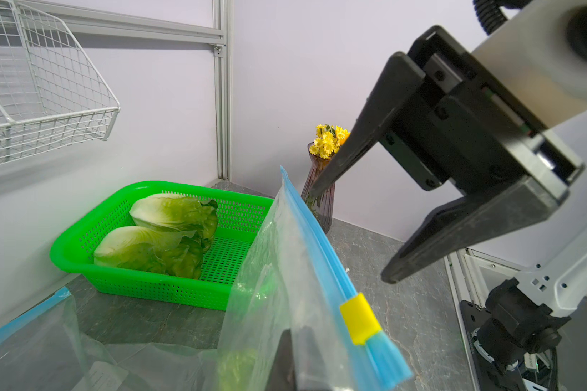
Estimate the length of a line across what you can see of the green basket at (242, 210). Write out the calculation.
True span ~ 25.0 cm
Edges: (150, 299), (168, 182)
Apparent span = sqrt((168 - 150)**2 + (299 - 182)**2) = 118 px
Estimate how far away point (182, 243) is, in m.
0.421
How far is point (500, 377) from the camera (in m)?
0.394
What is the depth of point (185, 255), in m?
0.415
